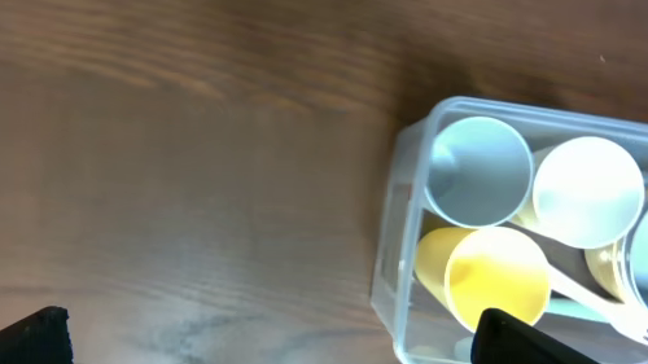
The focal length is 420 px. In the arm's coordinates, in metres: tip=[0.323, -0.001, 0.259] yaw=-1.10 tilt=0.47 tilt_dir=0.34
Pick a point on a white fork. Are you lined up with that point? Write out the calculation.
White fork: pixel (642, 334)
Where the gripper would land: (243, 222)
Error right in the picture ≈ 0.355 m
Error up in the picture ≈ -0.096 m
Picture right, in the arm's axes = (cos(yaw), sin(yaw)) = (cos(-1.10), sin(-1.10)) = (0.454, -0.891)
Picture up, in the arm's axes = (-sin(yaw), cos(yaw)) = (0.891, 0.454)
Move = error right × picture right + error up × picture up = 0.355 × (0.454, -0.891) + (-0.096) × (0.891, 0.454) = (0.076, -0.360) m
New position = tip + move = (0.323, -0.001) + (0.076, -0.360) = (0.399, -0.361) m
Distance to move = √(0.076² + (-0.360)²) = 0.368 m
Lined up (within 0.02 m)? 0.368 ≥ 0.02, so no
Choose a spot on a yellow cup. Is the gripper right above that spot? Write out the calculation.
Yellow cup: pixel (480, 266)
Where the gripper would land: (243, 222)
Error right in the picture ≈ 0.181 m
Error up in the picture ≈ -0.028 m
Picture right, in the arm's axes = (cos(yaw), sin(yaw)) = (cos(-1.10), sin(-1.10)) = (0.454, -0.891)
Picture up, in the arm's axes = (-sin(yaw), cos(yaw)) = (0.891, 0.454)
Move = error right × picture right + error up × picture up = 0.181 × (0.454, -0.891) + (-0.028) × (0.891, 0.454) = (0.057, -0.174) m
New position = tip + move = (0.323, -0.001) + (0.057, -0.174) = (0.380, -0.175) m
Distance to move = √(0.057² + (-0.174)²) = 0.183 m
Lined up (within 0.02 m)? 0.183 ≥ 0.02, so no
